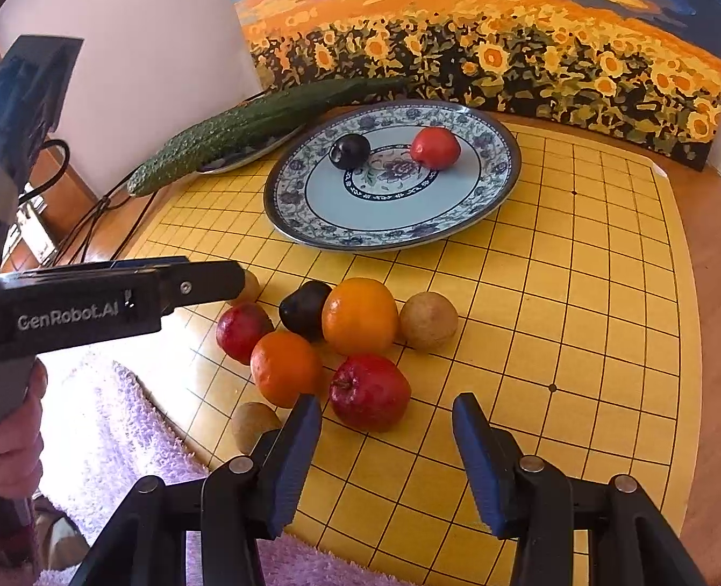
Q: closer to camera: the patterned plate near (388,224) or the spot at (468,84)?
A: The patterned plate near (388,224).
Q: closer to camera: the yellow board near (576,305) or the dark plum near (350,151)?
A: The yellow board.
Q: closer to camera: the red apple near (370,391) or the spot at (198,63)?
A: The red apple near (370,391).
Q: closer to camera: the spot at (135,431) or the spot at (335,571)?
A: The spot at (335,571).
Q: closer to camera: the spot at (286,236) or the spot at (421,467)?
A: The spot at (421,467).
Q: What's the straight distance from the spot at (286,236) over to the dark plum near (350,151)?
A: 78 mm.
Q: So how far away from us is the spot at (141,414) in this picture?
A: 154 mm.
